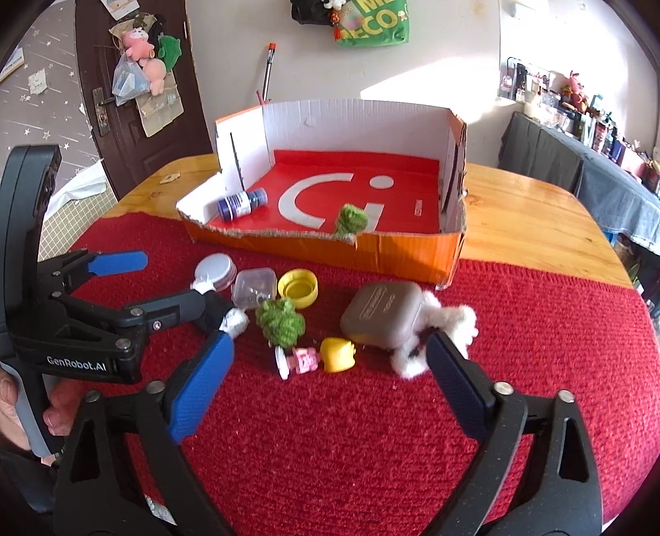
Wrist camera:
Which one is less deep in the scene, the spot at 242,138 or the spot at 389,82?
The spot at 242,138
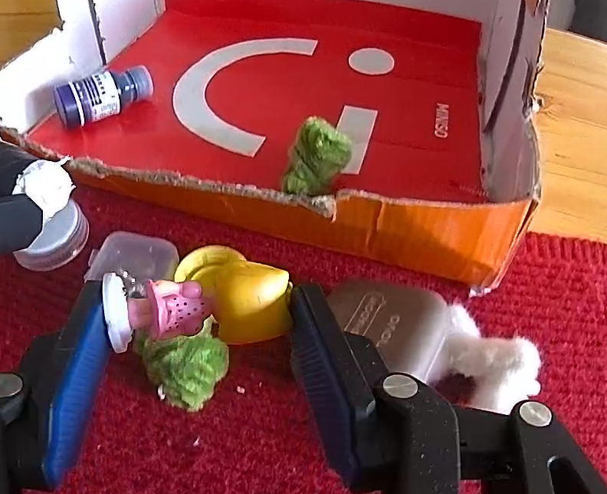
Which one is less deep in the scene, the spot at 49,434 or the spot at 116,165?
The spot at 49,434
